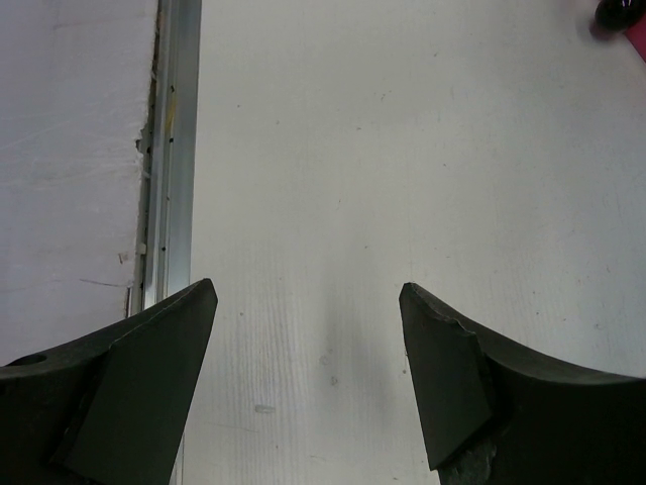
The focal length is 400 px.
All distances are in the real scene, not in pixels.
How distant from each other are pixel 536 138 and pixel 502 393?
0.916 ft

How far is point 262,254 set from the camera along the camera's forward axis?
296 millimetres

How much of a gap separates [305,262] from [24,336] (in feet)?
0.74

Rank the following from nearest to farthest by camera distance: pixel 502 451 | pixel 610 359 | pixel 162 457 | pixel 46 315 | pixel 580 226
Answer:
pixel 502 451 < pixel 162 457 < pixel 610 359 < pixel 580 226 < pixel 46 315

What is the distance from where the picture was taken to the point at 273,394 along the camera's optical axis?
0.893 feet

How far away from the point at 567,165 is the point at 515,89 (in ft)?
0.23

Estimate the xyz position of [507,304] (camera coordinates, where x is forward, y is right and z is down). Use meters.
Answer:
(0.269, 0.126, 0.038)

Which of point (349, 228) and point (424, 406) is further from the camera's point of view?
point (349, 228)

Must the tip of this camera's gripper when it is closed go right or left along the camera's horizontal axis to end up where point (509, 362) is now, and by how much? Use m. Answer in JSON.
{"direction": "right", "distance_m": 0.043}

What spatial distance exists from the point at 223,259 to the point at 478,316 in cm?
18.8

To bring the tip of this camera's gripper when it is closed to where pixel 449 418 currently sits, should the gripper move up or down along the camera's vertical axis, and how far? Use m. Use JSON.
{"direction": "down", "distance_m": 0.025}

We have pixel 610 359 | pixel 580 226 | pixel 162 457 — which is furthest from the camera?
pixel 580 226

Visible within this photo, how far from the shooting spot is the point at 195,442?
271 millimetres

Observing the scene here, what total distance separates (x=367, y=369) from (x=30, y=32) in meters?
0.43

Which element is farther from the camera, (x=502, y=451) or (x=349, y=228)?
(x=349, y=228)

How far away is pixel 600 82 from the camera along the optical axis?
0.30m

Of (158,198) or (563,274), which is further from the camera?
(158,198)

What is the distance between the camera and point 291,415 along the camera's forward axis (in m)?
0.27

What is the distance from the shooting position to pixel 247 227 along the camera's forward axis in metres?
0.30

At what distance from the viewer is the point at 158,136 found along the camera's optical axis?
0.34 m

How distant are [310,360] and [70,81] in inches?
12.81

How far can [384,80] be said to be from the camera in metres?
0.32

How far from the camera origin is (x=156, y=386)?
10.0 cm

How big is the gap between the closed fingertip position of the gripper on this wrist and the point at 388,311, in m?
0.14

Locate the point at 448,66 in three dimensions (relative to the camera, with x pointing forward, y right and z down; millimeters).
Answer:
(314, 100, -146)

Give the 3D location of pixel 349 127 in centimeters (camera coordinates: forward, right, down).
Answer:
(31.1, 2.1, -9.5)

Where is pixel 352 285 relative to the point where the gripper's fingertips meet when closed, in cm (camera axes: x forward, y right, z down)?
(13.4, 2.7, 1.0)
